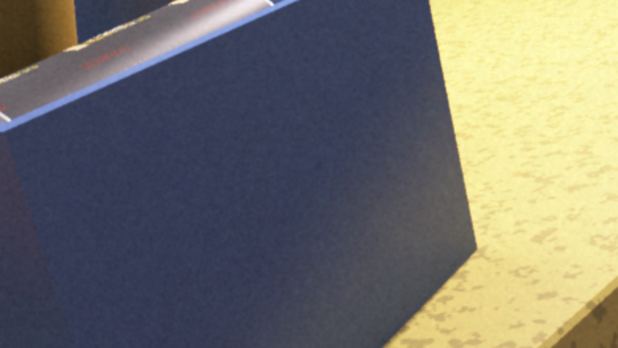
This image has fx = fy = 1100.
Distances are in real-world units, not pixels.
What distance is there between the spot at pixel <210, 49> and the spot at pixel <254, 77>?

2.0 cm

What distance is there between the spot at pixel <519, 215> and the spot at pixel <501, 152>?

8.9 cm

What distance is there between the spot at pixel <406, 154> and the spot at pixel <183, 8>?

9.2 cm

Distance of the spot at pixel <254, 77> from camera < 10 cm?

No

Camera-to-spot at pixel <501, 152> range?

53.7 cm

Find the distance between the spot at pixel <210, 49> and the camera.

29.8 cm

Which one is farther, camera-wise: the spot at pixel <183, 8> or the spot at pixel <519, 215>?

The spot at pixel <519, 215>

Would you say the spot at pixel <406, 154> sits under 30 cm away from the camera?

No

